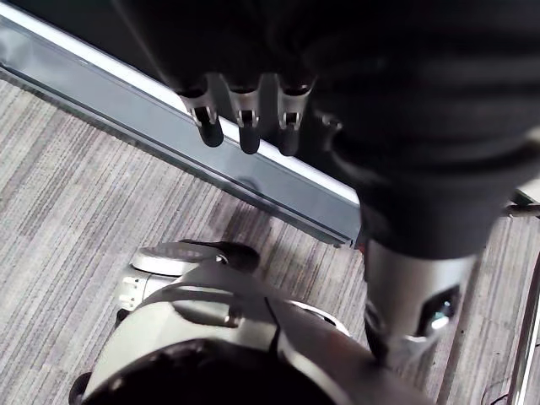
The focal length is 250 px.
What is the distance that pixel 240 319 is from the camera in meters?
0.108

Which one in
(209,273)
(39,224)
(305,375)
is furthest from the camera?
(39,224)

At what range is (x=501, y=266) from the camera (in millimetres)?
745

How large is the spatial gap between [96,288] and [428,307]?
61.5cm

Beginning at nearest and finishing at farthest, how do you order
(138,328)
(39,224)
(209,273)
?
(138,328)
(209,273)
(39,224)

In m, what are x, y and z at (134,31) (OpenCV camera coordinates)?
(-0.042, -0.053, 0.076)

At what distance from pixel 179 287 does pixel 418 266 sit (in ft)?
0.374

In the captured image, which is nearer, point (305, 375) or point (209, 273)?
point (305, 375)

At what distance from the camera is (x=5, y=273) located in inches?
19.29

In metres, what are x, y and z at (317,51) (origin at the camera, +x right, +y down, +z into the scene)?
(0.009, -0.037, 0.060)

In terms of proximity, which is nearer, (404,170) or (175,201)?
(404,170)

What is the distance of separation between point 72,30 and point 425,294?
0.625 metres

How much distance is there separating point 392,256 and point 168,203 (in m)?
0.564

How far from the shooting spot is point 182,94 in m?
0.124

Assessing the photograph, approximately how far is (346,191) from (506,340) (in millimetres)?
690

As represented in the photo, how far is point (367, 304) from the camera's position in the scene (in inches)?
3.78

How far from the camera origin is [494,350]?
70.6 centimetres

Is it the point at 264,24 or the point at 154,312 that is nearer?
the point at 264,24

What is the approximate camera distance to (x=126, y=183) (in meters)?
0.558

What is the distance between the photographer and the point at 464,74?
4.8cm

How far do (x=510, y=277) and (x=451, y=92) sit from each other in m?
0.975

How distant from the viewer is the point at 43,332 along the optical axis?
0.490 meters

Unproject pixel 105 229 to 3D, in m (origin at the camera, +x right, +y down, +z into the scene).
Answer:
(-0.360, 0.041, 0.537)
